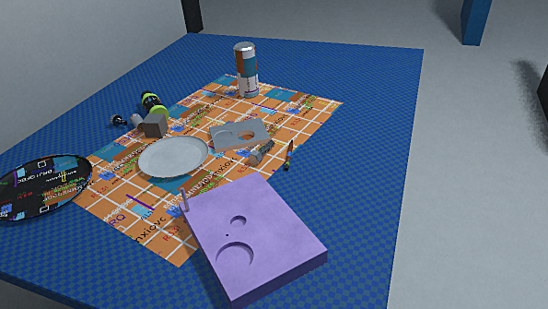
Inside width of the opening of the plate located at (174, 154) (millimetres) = 142
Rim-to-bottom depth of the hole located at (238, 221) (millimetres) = 9
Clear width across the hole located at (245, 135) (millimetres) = 39
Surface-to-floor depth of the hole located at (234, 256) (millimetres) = 9
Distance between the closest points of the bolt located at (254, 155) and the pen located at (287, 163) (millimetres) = 28
